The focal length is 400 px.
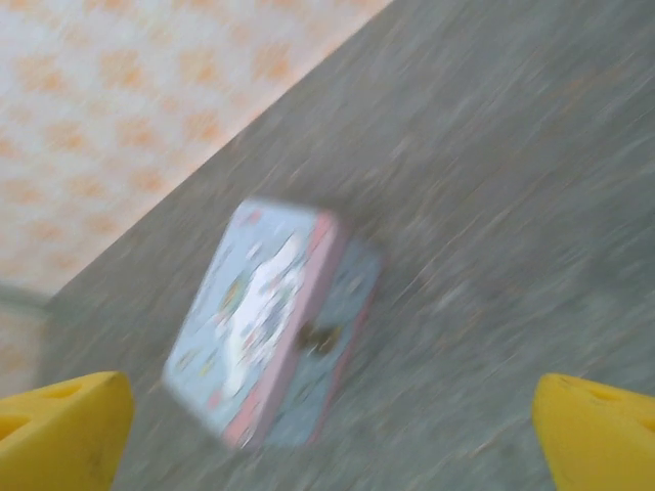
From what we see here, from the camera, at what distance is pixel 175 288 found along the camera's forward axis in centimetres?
53.2

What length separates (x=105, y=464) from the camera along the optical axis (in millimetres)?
85

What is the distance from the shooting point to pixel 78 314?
69.8 centimetres

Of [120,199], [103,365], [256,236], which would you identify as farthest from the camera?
[120,199]

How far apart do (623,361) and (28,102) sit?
671 millimetres

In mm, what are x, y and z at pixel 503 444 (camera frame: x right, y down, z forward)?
(103, 122, 239)

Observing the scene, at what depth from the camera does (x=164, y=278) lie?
0.560 meters

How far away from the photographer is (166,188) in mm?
659

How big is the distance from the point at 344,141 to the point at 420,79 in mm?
98

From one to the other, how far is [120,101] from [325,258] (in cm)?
42.3

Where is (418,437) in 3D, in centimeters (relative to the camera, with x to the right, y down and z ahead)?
(5.9, 13.3, 27.1)

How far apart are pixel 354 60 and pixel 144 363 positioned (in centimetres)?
46.0

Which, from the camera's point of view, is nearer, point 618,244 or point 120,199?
point 618,244

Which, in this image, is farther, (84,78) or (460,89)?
(84,78)

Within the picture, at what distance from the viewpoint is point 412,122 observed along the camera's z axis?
0.381 m

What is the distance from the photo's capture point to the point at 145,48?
1.587 feet

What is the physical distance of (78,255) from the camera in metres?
0.755

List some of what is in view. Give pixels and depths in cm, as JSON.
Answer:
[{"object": "blurry tin box", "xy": [271, 322], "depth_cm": 28.9}]
